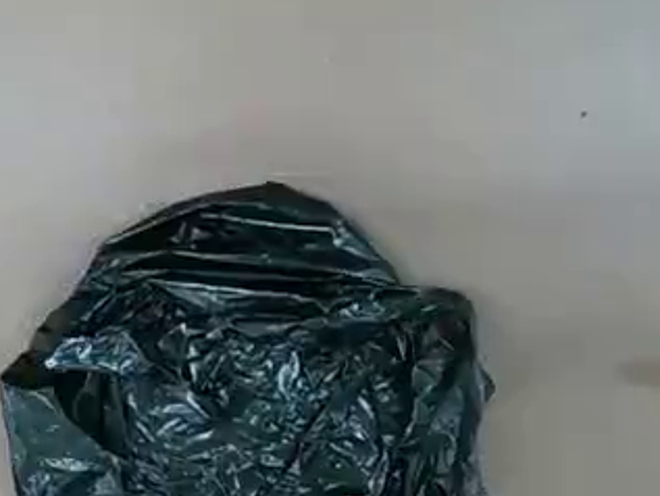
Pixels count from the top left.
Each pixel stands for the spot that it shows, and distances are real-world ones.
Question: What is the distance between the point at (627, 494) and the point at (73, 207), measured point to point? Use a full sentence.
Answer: The real-world distance between the point at (627, 494) and the point at (73, 207) is approximately 45.7 cm.

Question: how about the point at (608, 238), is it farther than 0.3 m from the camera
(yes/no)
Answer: Yes.

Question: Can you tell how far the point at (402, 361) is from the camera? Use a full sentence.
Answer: Seen from the camera, the point at (402, 361) lies at a depth of 57.5 cm.

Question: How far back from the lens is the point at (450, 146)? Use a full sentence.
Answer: The camera is separated from the point at (450, 146) by 57.8 cm.

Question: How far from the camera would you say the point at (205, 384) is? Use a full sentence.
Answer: The distance between the lens and the point at (205, 384) is 54.9 cm.

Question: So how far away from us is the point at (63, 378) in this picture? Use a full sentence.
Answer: The distance between the lens and the point at (63, 378) is 52.1 cm.

